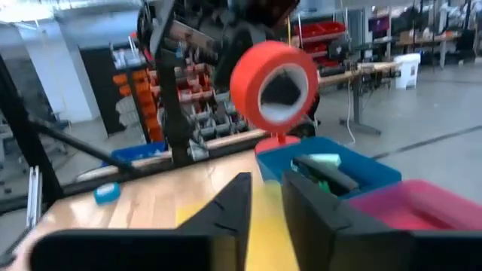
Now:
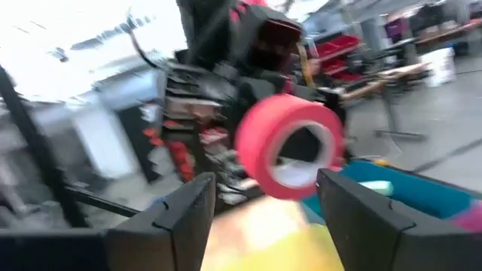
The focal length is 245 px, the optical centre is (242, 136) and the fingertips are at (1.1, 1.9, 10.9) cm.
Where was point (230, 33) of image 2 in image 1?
out of view
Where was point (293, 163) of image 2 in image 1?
[274, 104]
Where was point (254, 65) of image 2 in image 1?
[250, 18]
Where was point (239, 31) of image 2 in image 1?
out of view
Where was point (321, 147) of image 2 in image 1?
[298, 94]
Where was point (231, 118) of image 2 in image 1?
[225, 58]
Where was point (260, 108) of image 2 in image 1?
[256, 49]
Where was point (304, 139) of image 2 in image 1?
[285, 85]
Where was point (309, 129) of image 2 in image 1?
[292, 76]
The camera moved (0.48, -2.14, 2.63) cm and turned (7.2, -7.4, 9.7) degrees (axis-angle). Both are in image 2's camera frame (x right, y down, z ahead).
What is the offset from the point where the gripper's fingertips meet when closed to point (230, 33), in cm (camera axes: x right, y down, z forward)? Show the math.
In image 1: out of view, so can't triangulate
Depth by eye ~ 25.4 cm
Right of the camera = (x - centre x) * depth / focal length = (230 - 242) * 25.4 / 245 = -1.2 cm
Down from the camera = (y - centre y) * depth / focal length = (33 - 136) * 25.4 / 245 = -10.7 cm
Offset = (right, down, depth) - fingertips = (-1.2, -10.7, 25.4) - (1.1, 1.9, 10.9) = (-2.3, -12.6, 14.5) cm
If I closed now, would that point be between the fingertips? no
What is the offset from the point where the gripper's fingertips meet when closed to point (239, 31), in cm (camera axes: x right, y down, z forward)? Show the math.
In image 1: out of view, so can't triangulate
Depth by eye ~ 23.0 cm
Right of the camera = (x - centre x) * depth / focal length = (239 - 242) * 23.0 / 245 = -0.3 cm
Down from the camera = (y - centre y) * depth / focal length = (31 - 136) * 23.0 / 245 = -9.9 cm
Offset = (right, down, depth) - fingertips = (-0.3, -9.9, 23.0) - (1.1, 1.9, 10.9) = (-1.4, -11.8, 12.1) cm
If I closed now, would that point be between the fingertips? no
